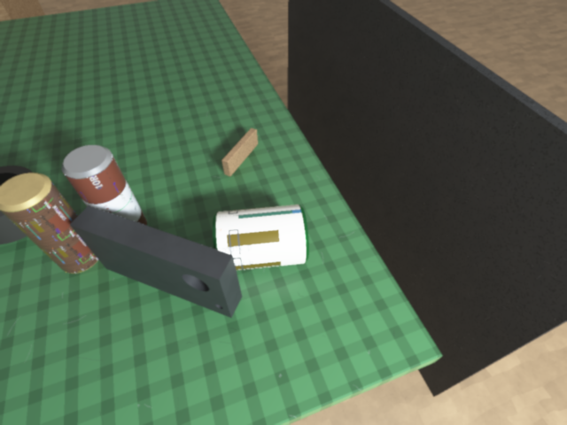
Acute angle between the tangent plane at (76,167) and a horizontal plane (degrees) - 1°
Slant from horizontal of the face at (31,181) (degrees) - 0°
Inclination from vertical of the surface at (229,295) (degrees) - 0°
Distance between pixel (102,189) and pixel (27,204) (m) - 0.070 m
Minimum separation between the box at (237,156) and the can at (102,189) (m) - 0.138 m
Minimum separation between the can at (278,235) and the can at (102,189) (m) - 0.106 m
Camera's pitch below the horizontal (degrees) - 51°
